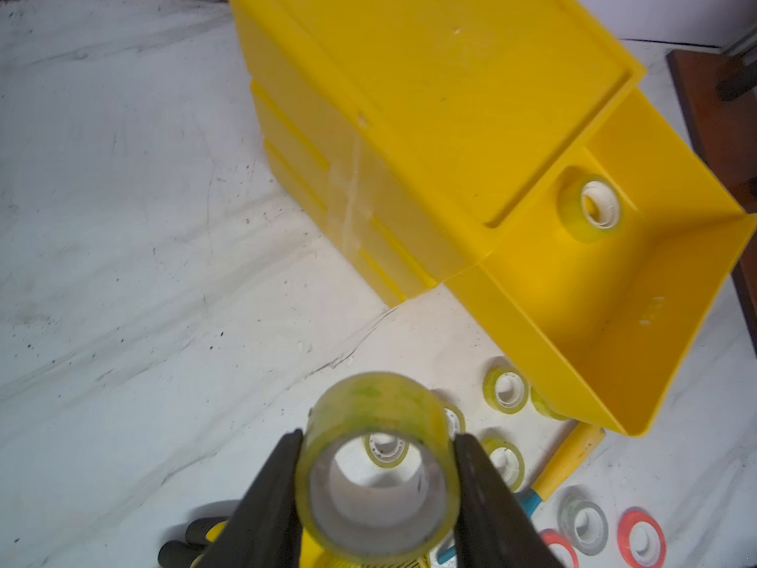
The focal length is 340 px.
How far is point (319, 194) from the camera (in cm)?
30.0
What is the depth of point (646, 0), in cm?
50.2
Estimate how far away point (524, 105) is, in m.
0.208
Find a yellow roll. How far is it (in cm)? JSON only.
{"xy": [369, 524], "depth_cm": 8.8}
